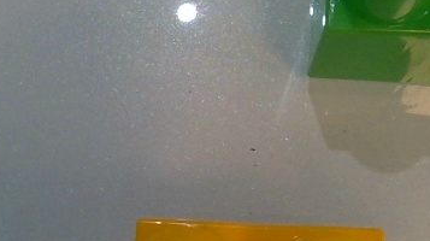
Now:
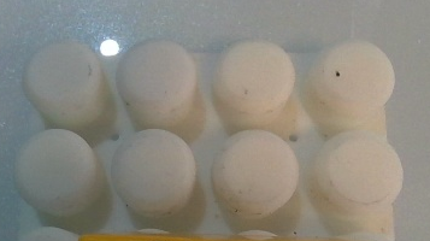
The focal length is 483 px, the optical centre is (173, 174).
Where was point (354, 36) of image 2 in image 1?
out of view
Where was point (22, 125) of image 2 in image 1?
out of view
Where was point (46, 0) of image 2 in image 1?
out of view
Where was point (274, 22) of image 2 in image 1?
out of view
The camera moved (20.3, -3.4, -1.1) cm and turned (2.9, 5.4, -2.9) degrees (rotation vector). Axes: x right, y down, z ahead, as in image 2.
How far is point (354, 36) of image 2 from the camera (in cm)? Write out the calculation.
Match in image 1: out of view, so can't triangulate
Estimated depth ≈ 18.7 cm
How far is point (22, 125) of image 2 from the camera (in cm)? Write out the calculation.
Match in image 1: out of view, so can't triangulate
Estimated depth ≈ 18.5 cm
